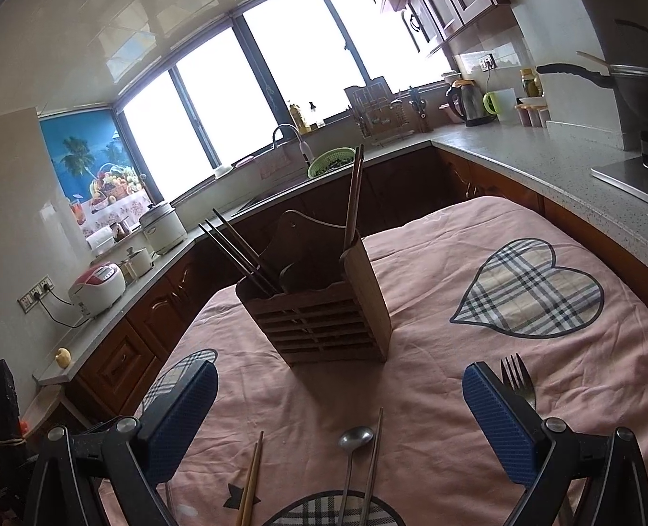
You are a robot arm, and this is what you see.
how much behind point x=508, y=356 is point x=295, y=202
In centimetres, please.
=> 125
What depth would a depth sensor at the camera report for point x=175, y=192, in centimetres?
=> 217
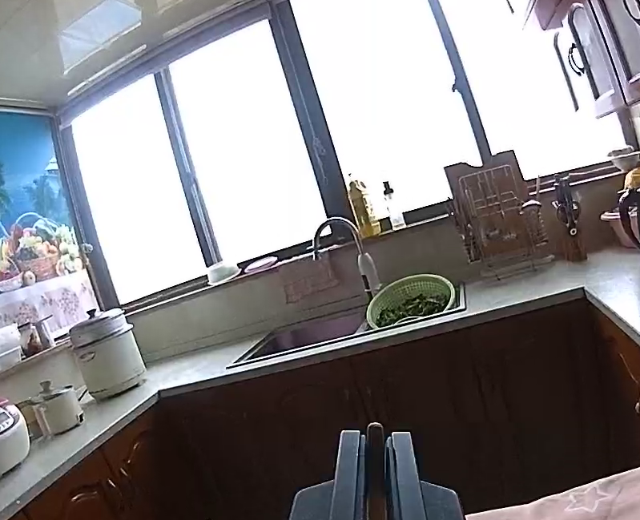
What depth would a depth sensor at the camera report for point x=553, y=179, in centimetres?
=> 172
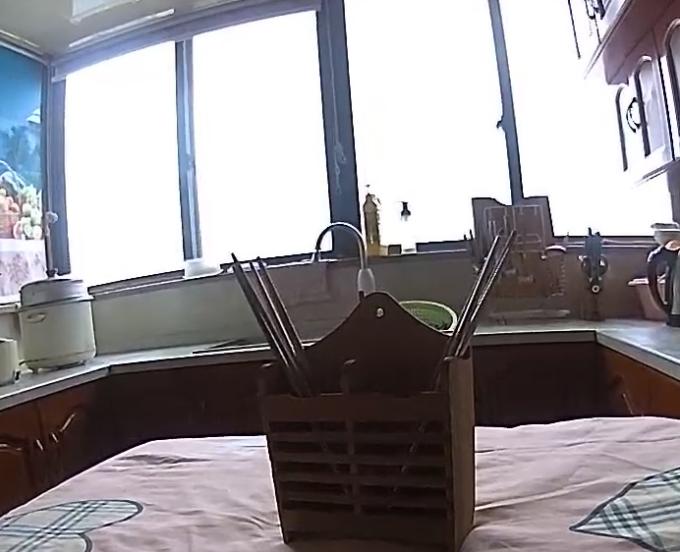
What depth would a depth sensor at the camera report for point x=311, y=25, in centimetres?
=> 231
